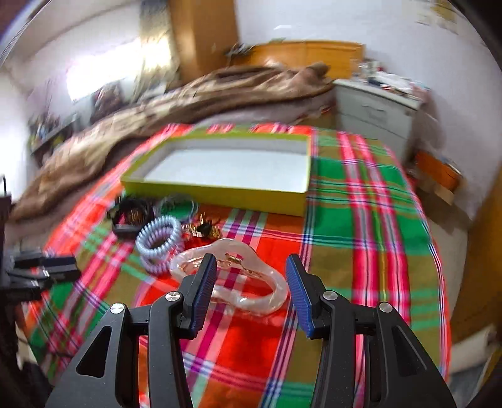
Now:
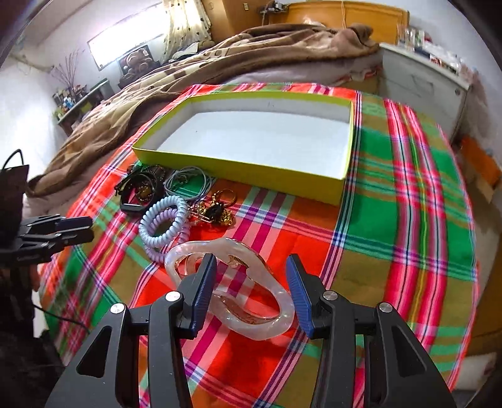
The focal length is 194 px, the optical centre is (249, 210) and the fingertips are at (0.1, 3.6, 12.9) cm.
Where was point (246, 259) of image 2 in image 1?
[242, 252]
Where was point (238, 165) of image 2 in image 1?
[222, 190]
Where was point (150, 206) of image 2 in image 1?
[145, 225]
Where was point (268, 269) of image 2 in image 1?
[260, 257]
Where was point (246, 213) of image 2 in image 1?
[230, 228]
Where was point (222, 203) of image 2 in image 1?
[210, 221]
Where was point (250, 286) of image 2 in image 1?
[242, 282]
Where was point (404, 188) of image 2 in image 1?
[356, 197]
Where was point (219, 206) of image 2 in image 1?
[208, 223]
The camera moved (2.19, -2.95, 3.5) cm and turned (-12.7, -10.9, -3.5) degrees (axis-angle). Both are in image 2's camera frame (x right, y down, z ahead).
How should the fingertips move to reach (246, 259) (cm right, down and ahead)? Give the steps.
In image 1: (242, 252)
Lens distortion: small
With the camera's turn undone = (242, 252) rotated by (12.7, 10.9, 3.5) degrees = (278, 209)
Parallax in y = 209 - 259 = -50 px
Pixels from centre = 209 - 210 = -1 px
Depth = (focal length · move down - pixels from centre · move ahead) / parallax = (194 · (-2.95) - (-1) · 3.5) / (-50) = (-572.3 - (-3.5)) / (-50) = -568.8 / (-50) = 11.4 cm
Right of the camera = (x - centre x) · depth / focal length = (246 - 249) · 11.4 / 194 = -0.2 cm
Down from the camera = (y - centre y) · depth / focal length = (259 - 210) · 11.4 / 194 = 2.9 cm
From the fingertips = (right, down, depth) - fingertips = (-0.2, 2.9, 11.4) - (0.1, 3.6, 12.9) = (-0.3, -0.7, -1.5) cm
Between the fingers? maybe
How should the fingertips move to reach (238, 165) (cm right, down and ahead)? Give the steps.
In image 1: (222, 190)
Lens distortion: small
With the camera's turn undone = (222, 190) rotated by (12.7, 10.9, 3.5) degrees = (261, 144)
Parallax in x = 261 - 238 = 23 px
Pixels from centre = 261 - 249 = 12 px
Depth = (focal length · move right - pixels from centre · move ahead) / parallax = (194 · 2.19 - 12 · 3.5) / 23 = (424.86 - 42) / 23 = 382.86 / 23 = 16.6 cm
Right of the camera = (x - centre x) · depth / focal length = (238 - 249) · 16.6 / 194 = -0.9 cm
Down from the camera = (y - centre y) · depth / focal length = (165 - 210) · 16.6 / 194 = -3.9 cm
From the fingertips = (right, down, depth) - fingertips = (-0.9, -3.9, 16.6) - (0.1, 3.6, 12.9) = (-1.0, -7.5, 3.7) cm
Between the fingers? no
